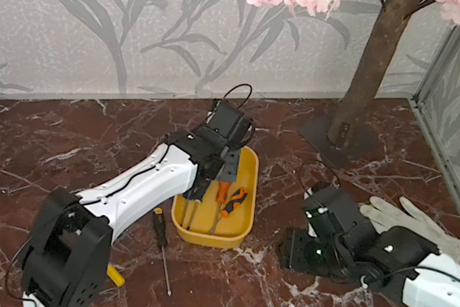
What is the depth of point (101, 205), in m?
0.551
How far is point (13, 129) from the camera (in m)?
1.166
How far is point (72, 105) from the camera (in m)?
1.220
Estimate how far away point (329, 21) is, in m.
1.109
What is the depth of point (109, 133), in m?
1.154
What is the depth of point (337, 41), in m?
1.147
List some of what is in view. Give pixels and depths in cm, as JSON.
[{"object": "white cotton work glove", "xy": [381, 215], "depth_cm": 99.8}, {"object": "dark metal tree base plate", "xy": [368, 146], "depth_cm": 112.6}]
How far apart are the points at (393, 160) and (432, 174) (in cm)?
8.8
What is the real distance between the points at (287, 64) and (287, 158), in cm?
25.9
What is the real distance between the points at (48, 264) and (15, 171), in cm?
58.7
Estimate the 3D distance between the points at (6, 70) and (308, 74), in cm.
79.0
